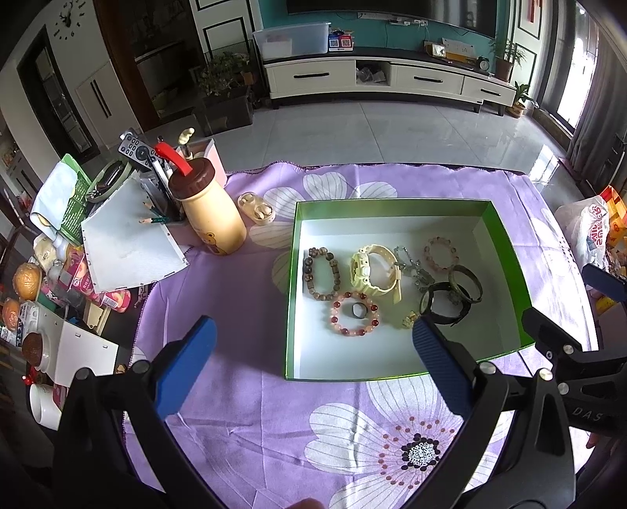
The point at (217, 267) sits 0.339 m from the camera.
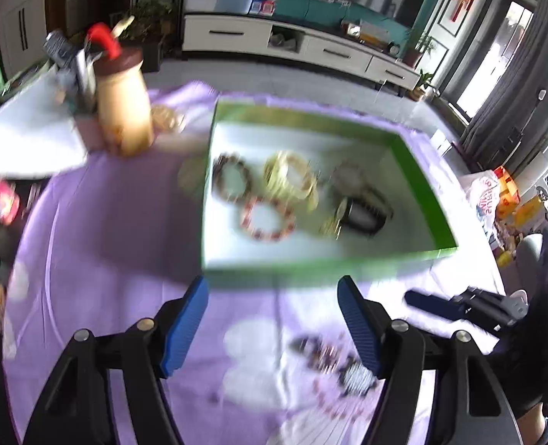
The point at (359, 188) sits 0.323 m from the camera.
